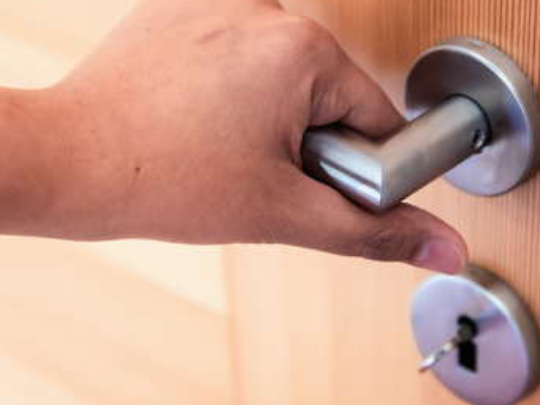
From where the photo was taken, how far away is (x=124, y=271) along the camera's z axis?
519mm

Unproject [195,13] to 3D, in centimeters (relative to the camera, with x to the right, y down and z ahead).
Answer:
(-2, -6, 35)

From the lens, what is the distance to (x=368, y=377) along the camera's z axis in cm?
41

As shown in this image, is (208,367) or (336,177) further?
(208,367)

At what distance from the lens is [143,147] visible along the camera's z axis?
338 mm

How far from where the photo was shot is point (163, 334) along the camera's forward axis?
1.69 feet

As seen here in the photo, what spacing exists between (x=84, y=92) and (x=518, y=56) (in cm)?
13

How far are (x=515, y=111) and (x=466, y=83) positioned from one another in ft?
0.06

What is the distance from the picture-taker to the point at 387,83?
353mm

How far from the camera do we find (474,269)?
347mm

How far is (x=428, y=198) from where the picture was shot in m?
0.35

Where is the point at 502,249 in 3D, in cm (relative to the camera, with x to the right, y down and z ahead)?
(7, 1, 34)

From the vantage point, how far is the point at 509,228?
1.10ft

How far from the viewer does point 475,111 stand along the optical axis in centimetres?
32

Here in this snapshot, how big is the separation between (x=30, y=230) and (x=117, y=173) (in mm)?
33

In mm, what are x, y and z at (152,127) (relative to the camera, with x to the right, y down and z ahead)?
(-36, -23, 337)

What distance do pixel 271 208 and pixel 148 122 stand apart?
46mm

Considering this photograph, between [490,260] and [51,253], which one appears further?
[51,253]

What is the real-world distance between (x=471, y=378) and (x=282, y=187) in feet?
0.30

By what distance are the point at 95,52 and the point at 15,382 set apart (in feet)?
1.00

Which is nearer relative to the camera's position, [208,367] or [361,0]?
[361,0]
